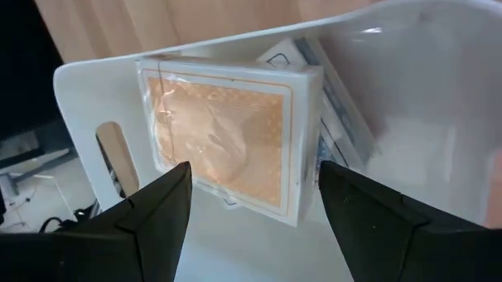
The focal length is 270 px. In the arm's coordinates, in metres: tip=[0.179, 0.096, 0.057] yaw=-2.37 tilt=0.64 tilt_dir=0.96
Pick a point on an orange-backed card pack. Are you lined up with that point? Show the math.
Orange-backed card pack: pixel (221, 145)
Where the gripper would land, going straight down: (263, 174)
Offset right in the picture ≈ -0.022 m
Offset up in the picture ≈ 0.006 m
Picture right, in the arm's axes = (cos(yaw), sin(yaw)) = (cos(-2.37), sin(-2.37)) = (-0.717, -0.697)
Picture up, in the arm's axes = (-sin(yaw), cos(yaw)) = (0.697, -0.717)
Move = offset right × picture right + offset up × picture up = -0.022 × (-0.717, -0.697) + 0.006 × (0.697, -0.717) = (0.020, 0.011) m
Goal = tip + move = (0.179, 0.096) + (0.020, 0.011) = (0.199, 0.107) m
Length of the move = √(0.020² + 0.011²) = 0.023 m
Lined up (within 0.02 m)? 0.023 ≥ 0.02, so no
